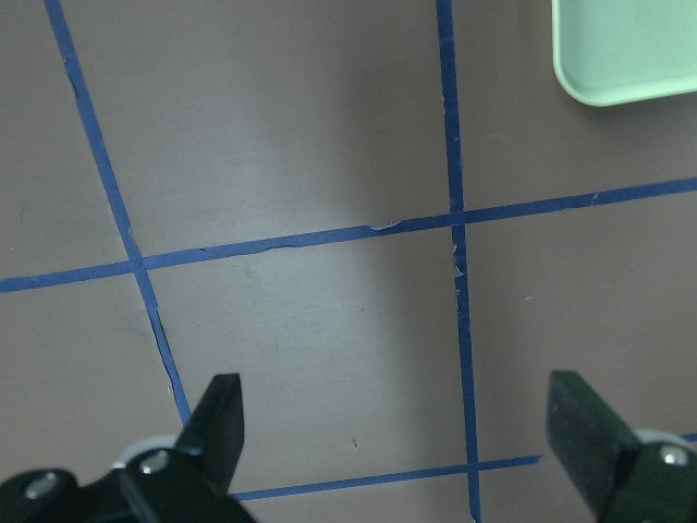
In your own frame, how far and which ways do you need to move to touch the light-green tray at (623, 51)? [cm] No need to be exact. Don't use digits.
right sixteen centimetres, up fourteen centimetres and forward twenty-one centimetres
